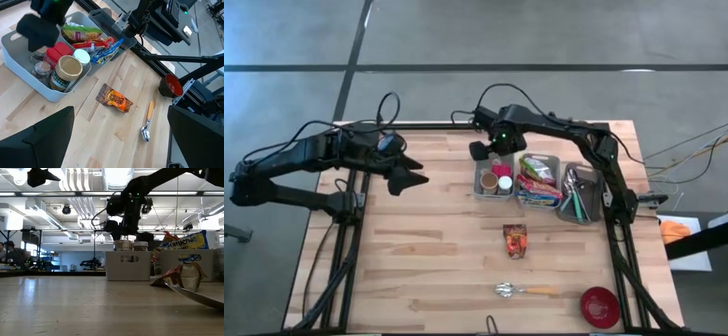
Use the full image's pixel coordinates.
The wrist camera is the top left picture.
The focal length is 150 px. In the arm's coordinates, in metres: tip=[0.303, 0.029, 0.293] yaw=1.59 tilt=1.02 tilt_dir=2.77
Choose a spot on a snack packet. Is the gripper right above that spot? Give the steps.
Snack packet: at (115, 99)
Spot straight below the gripper: (38, 157)
Error right in the image ≈ 0.202 m
Error up in the image ≈ 0.191 m
Image right, in the arm's axes = (cos(yaw), sin(yaw)) = (cos(1.59), sin(1.59)) = (-0.019, 1.000)
Image up, in the arm's axes = (-sin(yaw), cos(yaw)) = (-1.000, -0.019)
Move = error right · image right + error up · image up = 0.202 · (-0.019, 1.000) + 0.191 · (-1.000, -0.019) = (-0.195, 0.198) m
Target = tip + move = (0.303, 0.029) + (-0.195, 0.198) = (0.108, 0.227) m
Distance to move = √((-0.195)² + 0.198²) = 0.278 m
Lined up (within 0.02 m)? 0.278 ≥ 0.02, so no
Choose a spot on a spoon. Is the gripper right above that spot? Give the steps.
Spoon: at (145, 134)
Spot straight below the gripper: (38, 157)
Error right in the image ≈ 0.324 m
Error up in the image ≈ 0.090 m
Image right, in the arm's axes = (cos(yaw), sin(yaw)) = (cos(1.59), sin(1.59)) = (-0.019, 1.000)
Image up, in the arm's axes = (-sin(yaw), cos(yaw)) = (-1.000, -0.019)
Move = error right · image right + error up · image up = 0.324 · (-0.019, 1.000) + 0.090 · (-1.000, -0.019) = (-0.096, 0.322) m
Target = tip + move = (0.303, 0.029) + (-0.096, 0.322) = (0.207, 0.351) m
Distance to move = √((-0.096)² + 0.322²) = 0.336 m
Lined up (within 0.02 m)? 0.336 ≥ 0.02, so no
